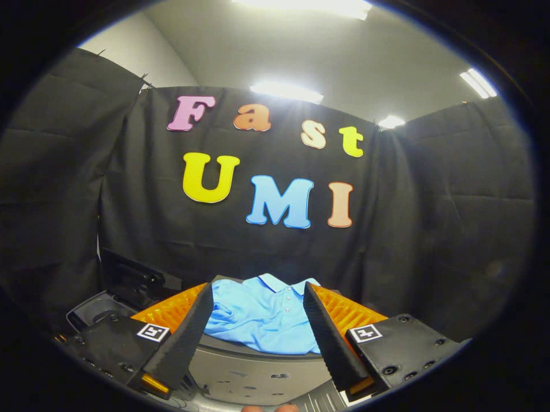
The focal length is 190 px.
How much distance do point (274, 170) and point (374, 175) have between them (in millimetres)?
690

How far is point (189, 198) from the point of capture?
0.971m

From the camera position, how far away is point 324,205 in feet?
3.559

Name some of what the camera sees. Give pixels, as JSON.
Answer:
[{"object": "person", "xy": [286, 409]}]

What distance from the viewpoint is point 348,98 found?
2321 mm

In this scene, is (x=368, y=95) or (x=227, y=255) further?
(x=368, y=95)

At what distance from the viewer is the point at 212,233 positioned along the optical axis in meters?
0.979

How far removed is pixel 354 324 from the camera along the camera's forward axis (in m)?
0.077

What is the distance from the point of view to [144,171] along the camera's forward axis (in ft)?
2.810

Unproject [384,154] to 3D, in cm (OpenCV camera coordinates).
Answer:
(78.2, -42.8, 112.5)

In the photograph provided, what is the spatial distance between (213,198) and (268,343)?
89.7cm

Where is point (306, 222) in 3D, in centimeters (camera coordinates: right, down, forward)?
(18.3, 10.6, 106.4)

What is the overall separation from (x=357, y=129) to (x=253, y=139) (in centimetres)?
78.9

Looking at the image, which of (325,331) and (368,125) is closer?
(325,331)

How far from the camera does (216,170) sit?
1013 mm

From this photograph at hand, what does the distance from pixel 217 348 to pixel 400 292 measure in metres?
0.927

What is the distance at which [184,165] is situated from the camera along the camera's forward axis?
0.965 meters
